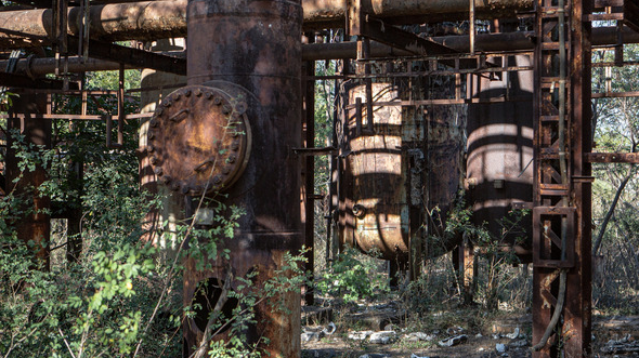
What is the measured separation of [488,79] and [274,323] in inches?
262

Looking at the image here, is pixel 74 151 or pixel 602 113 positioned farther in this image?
pixel 602 113

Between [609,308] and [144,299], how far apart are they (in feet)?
31.2

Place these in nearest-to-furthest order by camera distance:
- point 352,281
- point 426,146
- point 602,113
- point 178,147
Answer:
point 352,281
point 178,147
point 426,146
point 602,113

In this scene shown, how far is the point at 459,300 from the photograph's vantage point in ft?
45.1

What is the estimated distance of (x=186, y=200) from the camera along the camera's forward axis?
7330mm

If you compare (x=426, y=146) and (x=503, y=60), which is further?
(x=426, y=146)

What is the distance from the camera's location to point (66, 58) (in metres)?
10.1

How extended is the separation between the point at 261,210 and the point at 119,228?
47.7 inches

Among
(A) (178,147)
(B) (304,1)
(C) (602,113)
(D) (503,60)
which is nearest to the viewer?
(A) (178,147)

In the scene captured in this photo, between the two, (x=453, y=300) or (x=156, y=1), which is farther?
(x=453, y=300)

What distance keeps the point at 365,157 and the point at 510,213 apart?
3204 millimetres

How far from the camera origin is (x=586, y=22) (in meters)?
7.02

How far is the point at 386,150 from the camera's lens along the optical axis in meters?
14.2

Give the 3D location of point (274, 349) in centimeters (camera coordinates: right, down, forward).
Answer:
(-39, 150, 710)

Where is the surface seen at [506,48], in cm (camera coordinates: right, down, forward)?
(260, -183, 1117)

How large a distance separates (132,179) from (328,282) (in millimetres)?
11559

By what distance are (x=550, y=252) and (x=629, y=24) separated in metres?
2.24

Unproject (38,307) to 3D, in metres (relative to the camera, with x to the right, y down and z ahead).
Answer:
(-2.01, 0.92, 5.89)

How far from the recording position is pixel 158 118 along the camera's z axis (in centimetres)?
730

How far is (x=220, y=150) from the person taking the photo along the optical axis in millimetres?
6381

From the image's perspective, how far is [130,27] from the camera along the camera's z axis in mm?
10432

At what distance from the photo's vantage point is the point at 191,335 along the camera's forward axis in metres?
7.21
